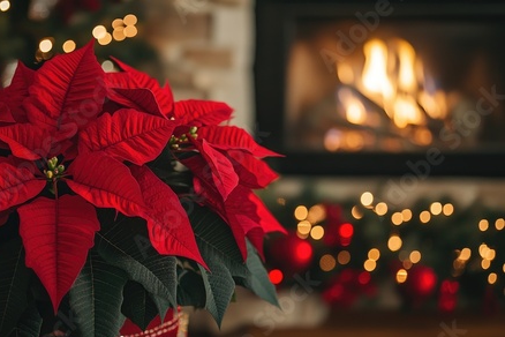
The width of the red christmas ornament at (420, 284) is 7 centimeters.
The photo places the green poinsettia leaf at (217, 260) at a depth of 104 centimeters.
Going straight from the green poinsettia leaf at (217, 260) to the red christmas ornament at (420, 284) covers 96 centimeters.
